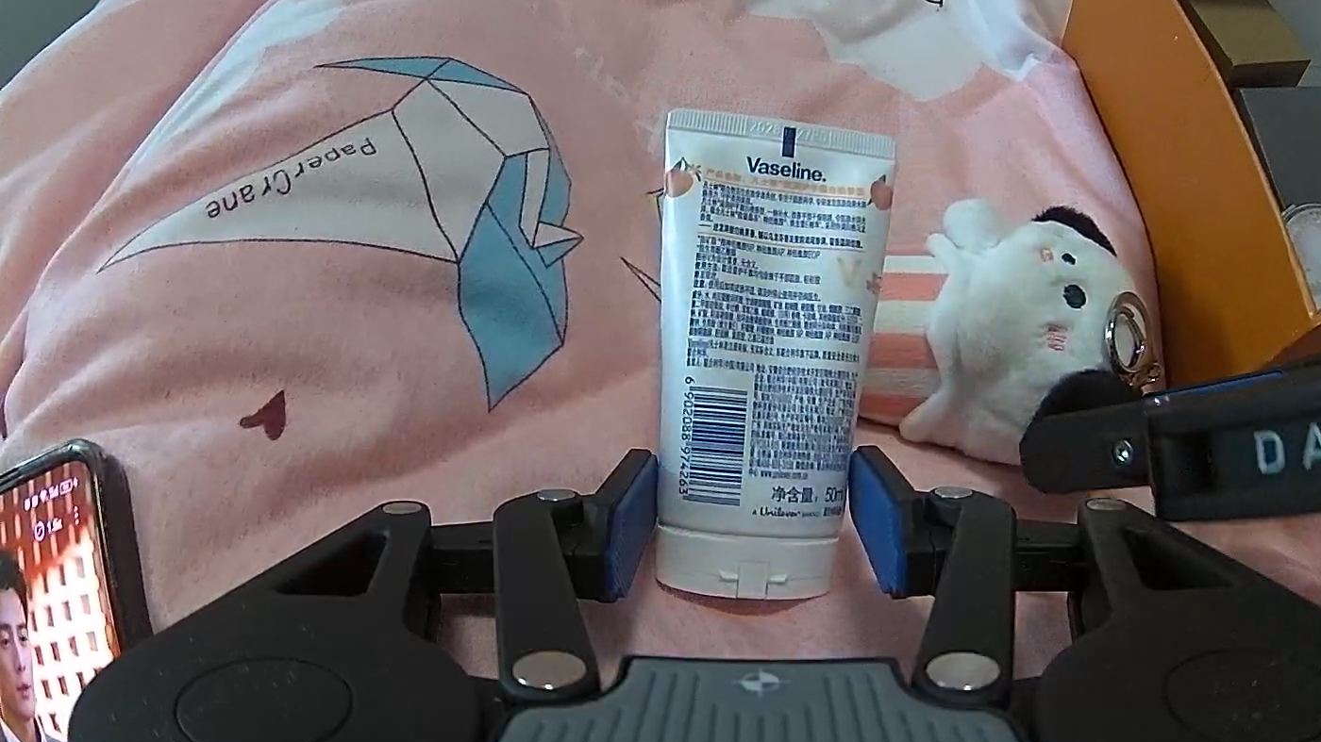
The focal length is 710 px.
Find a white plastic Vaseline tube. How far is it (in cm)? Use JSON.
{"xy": [767, 355], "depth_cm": 14.1}
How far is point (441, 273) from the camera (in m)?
0.158
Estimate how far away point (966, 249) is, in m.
0.203
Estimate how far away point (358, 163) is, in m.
0.155
